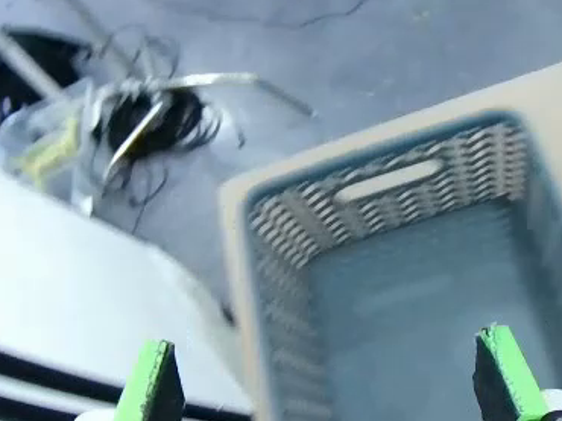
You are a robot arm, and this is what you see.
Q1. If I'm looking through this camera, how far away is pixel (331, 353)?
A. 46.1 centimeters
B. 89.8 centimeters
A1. A

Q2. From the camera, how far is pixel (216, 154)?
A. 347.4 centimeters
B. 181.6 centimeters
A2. B

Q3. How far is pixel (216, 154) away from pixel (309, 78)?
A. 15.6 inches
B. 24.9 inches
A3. A

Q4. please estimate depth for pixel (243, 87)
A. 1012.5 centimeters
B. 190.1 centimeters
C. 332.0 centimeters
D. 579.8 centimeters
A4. B

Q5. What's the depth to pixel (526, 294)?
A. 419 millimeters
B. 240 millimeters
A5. A

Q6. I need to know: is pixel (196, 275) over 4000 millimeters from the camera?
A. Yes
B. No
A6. B

